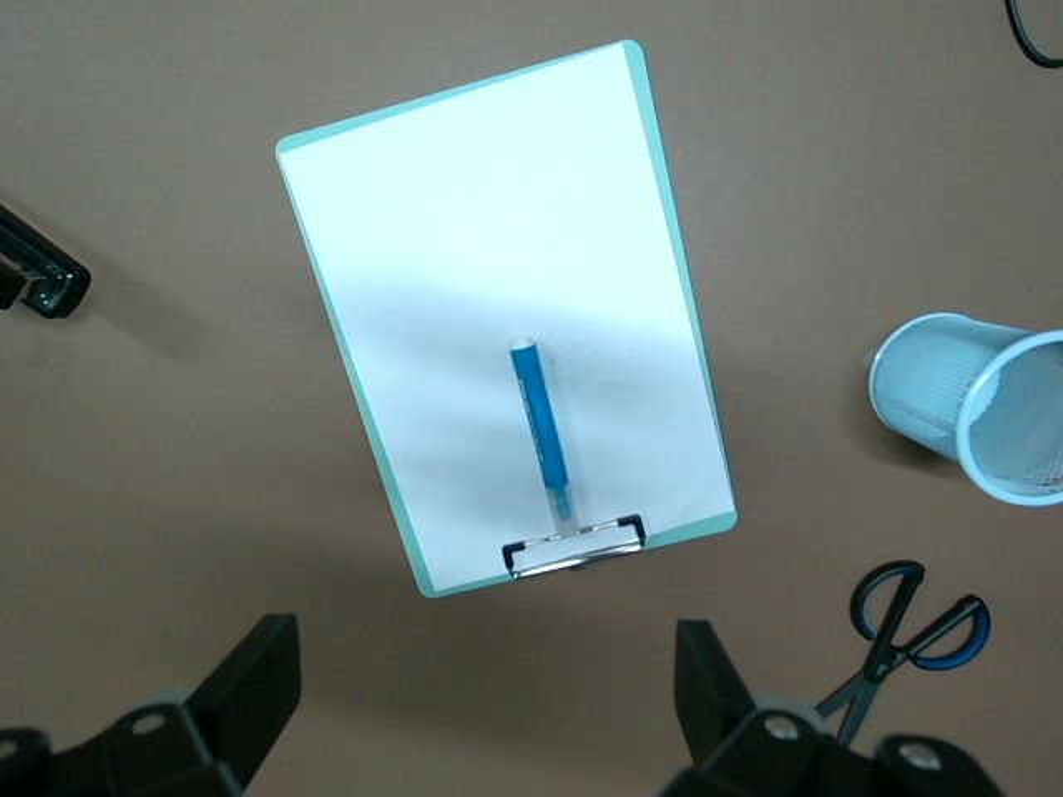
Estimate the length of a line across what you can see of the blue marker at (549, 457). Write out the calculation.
Physical size ≈ 13.5 cm
Edge pixels: (520, 337), (569, 535)
Size in pixels = √((569 - 520)² + (535 - 337)²) = 204 px
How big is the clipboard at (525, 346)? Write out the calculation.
Physical size ≈ 30.6 cm
Edge pixels: (455, 88), (584, 562)
Size in pixels = √((584 - 455)² + (562 - 88)²) = 491 px
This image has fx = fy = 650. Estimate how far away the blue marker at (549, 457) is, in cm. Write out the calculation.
Distance from the camera = focal length × physical size / size in pixels = 650 × 13.5 / 204 = 43.0 cm
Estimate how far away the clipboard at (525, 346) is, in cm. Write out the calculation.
Distance from the camera = focal length × physical size / size in pixels = 650 × 30.6 / 491 = 40.5 cm
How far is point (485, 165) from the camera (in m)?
0.380
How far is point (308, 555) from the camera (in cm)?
44.1
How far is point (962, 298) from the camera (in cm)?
39.4
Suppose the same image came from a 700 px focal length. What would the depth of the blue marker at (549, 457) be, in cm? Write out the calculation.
Distance from the camera = focal length × physical size / size in pixels = 700 × 13.5 / 204 = 46.3 cm
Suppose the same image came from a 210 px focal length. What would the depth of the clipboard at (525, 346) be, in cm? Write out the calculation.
Distance from the camera = focal length × physical size / size in pixels = 210 × 30.6 / 491 = 13.1 cm
